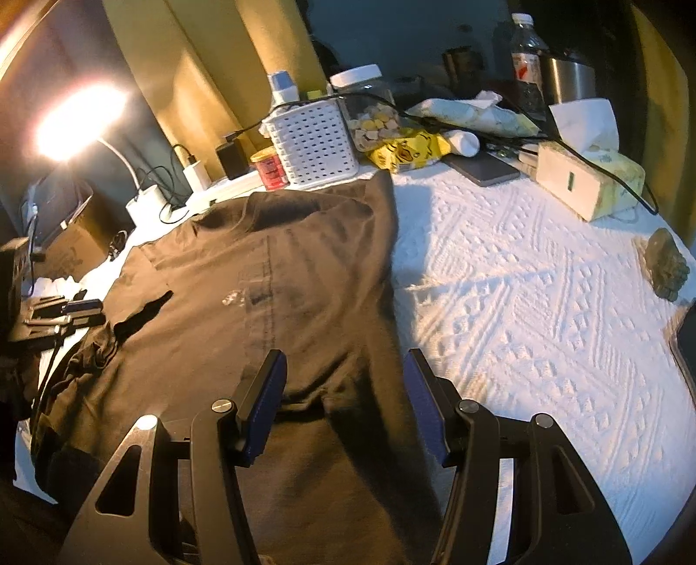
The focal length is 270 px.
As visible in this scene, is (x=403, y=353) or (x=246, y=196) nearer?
(x=403, y=353)

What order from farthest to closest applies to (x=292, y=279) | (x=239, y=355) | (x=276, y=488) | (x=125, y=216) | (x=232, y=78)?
(x=125, y=216) > (x=232, y=78) > (x=292, y=279) > (x=239, y=355) > (x=276, y=488)

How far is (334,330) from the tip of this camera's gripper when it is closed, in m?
0.040

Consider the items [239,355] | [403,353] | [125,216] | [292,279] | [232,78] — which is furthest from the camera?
[125,216]

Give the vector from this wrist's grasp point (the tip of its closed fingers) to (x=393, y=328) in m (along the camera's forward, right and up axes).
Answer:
(0.026, 0.028, 0.010)

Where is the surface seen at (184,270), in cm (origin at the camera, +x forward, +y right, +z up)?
(29.0, -19.7, 1.6)

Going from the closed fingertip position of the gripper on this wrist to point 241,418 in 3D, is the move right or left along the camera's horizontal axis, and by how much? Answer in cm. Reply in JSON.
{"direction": "left", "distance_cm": 3.3}

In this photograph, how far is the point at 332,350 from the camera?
0.157 m

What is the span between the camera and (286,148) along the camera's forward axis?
0.317 metres

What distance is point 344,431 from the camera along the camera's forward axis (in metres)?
0.117

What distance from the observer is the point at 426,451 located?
0.347 ft

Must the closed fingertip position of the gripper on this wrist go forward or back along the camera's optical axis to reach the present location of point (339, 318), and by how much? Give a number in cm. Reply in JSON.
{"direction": "forward", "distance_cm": 4.5}

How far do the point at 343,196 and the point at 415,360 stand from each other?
8.80 inches

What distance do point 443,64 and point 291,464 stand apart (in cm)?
80.3

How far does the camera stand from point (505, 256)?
181 millimetres

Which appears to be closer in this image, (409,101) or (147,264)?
(147,264)

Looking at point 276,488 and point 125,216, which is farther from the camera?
point 125,216

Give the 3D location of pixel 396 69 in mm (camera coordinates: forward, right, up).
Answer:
(487, 125, 518)

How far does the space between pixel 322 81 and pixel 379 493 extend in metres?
0.458

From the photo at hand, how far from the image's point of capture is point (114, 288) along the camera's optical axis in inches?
11.83

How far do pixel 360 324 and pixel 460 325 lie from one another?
6.3 centimetres

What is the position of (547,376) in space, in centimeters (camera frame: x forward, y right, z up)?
(11.2, 11.4, -5.2)

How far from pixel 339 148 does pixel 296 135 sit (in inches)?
2.37

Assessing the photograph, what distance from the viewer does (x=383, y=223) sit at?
0.225 metres

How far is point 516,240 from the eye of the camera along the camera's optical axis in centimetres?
18.8

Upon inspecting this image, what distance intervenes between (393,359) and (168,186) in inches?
22.90

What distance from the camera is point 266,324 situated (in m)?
0.191
